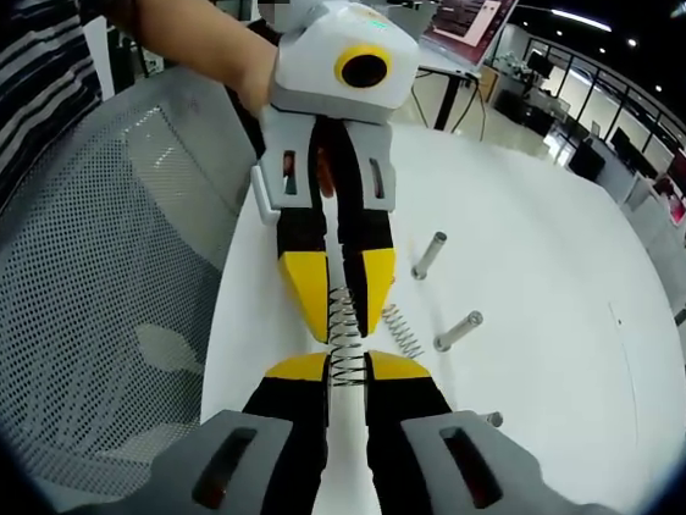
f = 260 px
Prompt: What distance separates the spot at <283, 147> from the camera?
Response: 0.126 metres

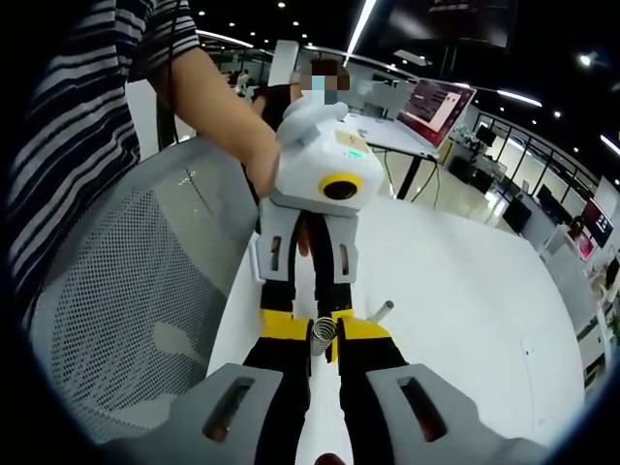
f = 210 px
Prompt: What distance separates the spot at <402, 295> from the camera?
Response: 0.298 metres

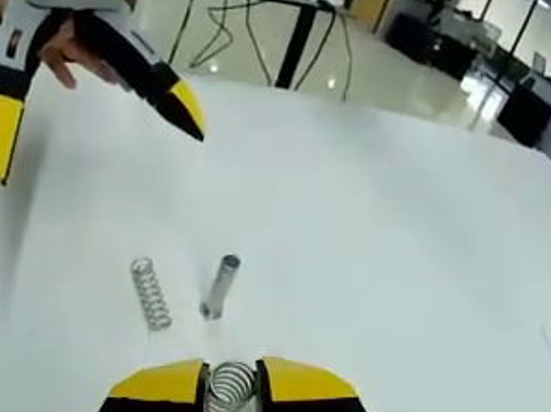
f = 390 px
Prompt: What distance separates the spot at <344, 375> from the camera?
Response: 0.263 metres

